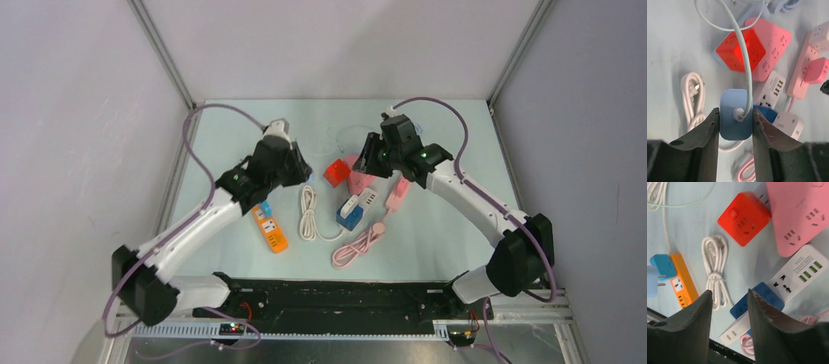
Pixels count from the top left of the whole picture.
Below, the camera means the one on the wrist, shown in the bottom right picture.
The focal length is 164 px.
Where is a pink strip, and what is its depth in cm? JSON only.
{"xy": [815, 212], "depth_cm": 23.3}
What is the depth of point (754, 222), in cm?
23.6
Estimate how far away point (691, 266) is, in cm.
43.8
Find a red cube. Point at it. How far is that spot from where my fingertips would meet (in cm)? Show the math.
Where the fingertips would meet: pixel (730, 292), depth: about 14.9 cm
Red cube: pixel (743, 218), depth: about 23.9 cm
Ahead = object depth - fingertip depth = 23.9 - 14.9 = 9.0 cm
Right of the fingertips: about 2.0 cm
Down from the fingertips: about -9.8 cm
Straight-line distance = sqrt(ahead^2 + right^2 + down^2) = sqrt(9.0^2 + 2.0^2 + (-9.8)^2) = 13.5 cm
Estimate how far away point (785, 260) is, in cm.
30.4
